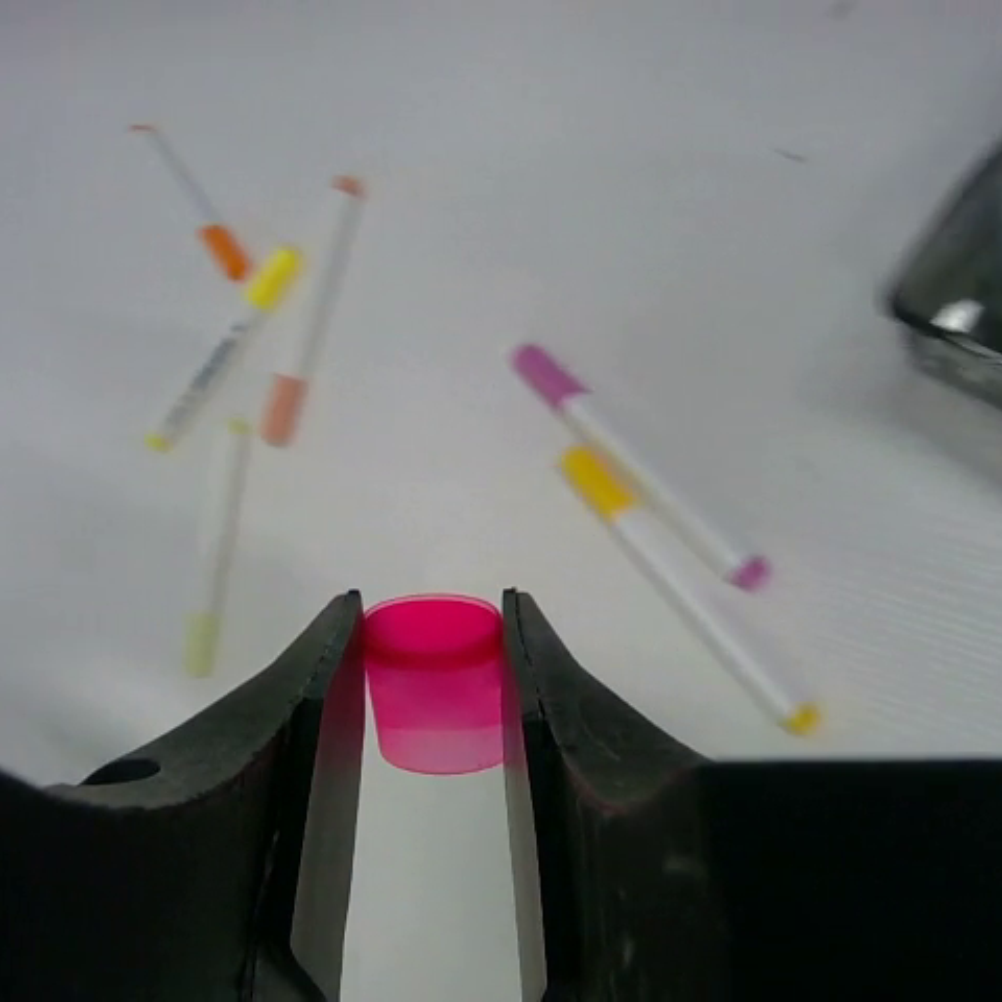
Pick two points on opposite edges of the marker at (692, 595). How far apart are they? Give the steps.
Physical span ≈ 12.3 cm
Endpoints: (571, 450), (807, 731)
Span in pixels = √((807 - 571)² + (731 - 450)²) = 367 px
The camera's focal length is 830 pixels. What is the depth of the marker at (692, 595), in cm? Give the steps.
Depth = focal length · physical span / span in pixels = 830 · 12.3 / 367 = 27.8 cm
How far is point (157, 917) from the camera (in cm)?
5.3
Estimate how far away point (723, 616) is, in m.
0.274
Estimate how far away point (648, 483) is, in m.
0.284
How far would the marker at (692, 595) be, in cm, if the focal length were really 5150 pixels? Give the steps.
Depth = focal length · physical span / span in pixels = 5150 · 12.3 / 367 = 172.6 cm
